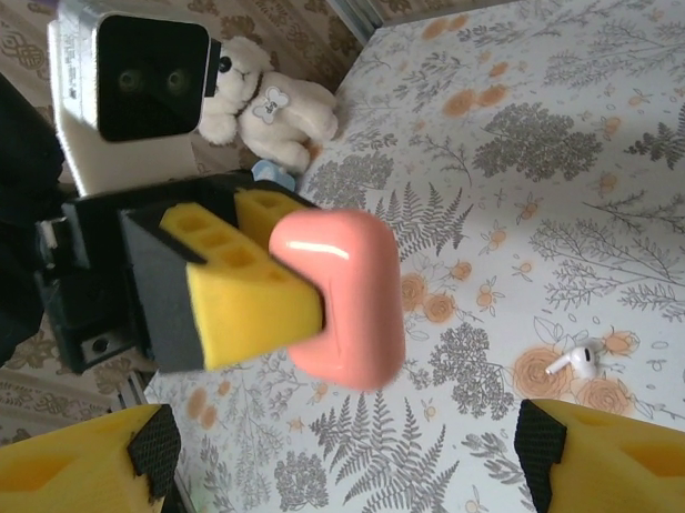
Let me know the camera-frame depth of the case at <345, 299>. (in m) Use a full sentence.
In camera coordinates, the case at <345, 299> has a depth of 0.125m.
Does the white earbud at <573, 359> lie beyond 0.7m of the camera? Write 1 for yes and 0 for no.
0
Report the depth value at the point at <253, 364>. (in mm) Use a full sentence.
The point at <253, 364> is at a depth of 523mm.
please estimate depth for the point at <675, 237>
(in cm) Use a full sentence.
The distance between the lens and the point at <675, 237> is 29.5cm.
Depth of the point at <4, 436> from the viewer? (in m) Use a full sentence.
From the lens, the point at <4, 436> is about 0.633m away.
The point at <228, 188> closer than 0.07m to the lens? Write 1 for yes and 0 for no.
0
